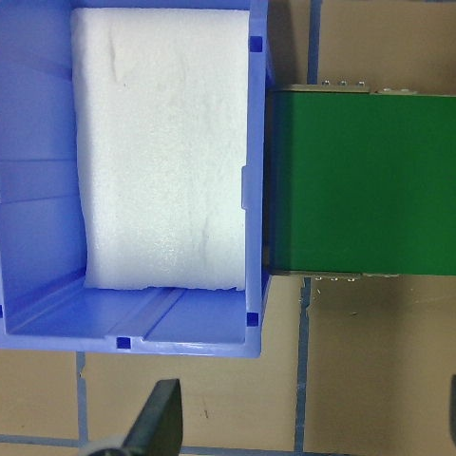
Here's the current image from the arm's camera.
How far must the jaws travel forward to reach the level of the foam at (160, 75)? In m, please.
Around 0.25 meters forward.

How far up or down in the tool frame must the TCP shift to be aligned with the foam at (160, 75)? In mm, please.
It's 170 millimeters up in the gripper's frame.

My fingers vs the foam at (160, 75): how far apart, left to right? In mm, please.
It comes to 118 millimeters left.

